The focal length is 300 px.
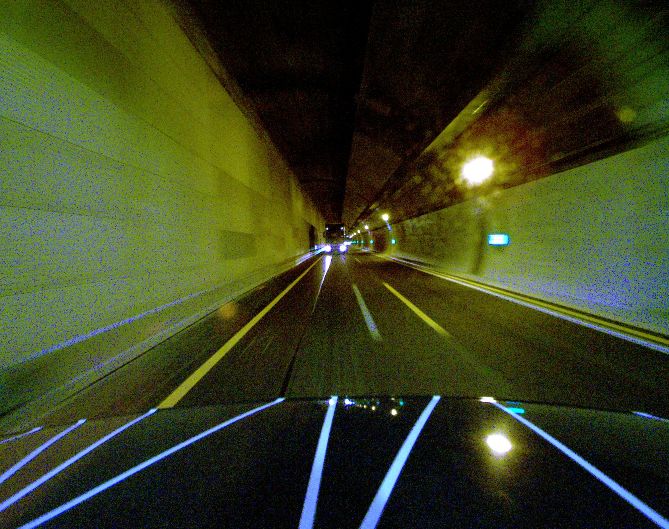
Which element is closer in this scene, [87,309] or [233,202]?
[87,309]

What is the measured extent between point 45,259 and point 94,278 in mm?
807

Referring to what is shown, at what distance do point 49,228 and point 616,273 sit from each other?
378 inches

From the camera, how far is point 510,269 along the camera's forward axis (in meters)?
9.66

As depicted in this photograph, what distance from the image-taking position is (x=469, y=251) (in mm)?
12865

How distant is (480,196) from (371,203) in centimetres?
1937

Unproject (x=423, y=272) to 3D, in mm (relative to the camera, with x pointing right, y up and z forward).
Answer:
(4571, -371, 15558)

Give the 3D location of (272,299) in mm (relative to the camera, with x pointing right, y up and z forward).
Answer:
(-1861, -1045, 9203)

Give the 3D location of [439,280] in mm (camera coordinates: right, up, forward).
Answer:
(4223, -634, 12175)

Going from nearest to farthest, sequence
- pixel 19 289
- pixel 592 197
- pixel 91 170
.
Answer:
pixel 19 289 < pixel 91 170 < pixel 592 197

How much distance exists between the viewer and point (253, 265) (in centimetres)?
1327

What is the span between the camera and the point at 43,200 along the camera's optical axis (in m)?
3.85

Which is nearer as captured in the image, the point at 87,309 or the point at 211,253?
the point at 87,309

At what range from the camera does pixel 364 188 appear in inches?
1040

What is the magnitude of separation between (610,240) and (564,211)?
140 centimetres

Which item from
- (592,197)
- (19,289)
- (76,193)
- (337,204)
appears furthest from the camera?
(337,204)

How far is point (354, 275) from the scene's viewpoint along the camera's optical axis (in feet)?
49.4

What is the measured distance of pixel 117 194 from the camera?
5.15 m

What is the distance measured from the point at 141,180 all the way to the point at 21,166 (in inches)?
89.5

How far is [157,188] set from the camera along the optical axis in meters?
6.30

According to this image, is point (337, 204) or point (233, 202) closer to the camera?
point (233, 202)

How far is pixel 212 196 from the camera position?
9.20 meters

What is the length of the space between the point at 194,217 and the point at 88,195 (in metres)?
3.40
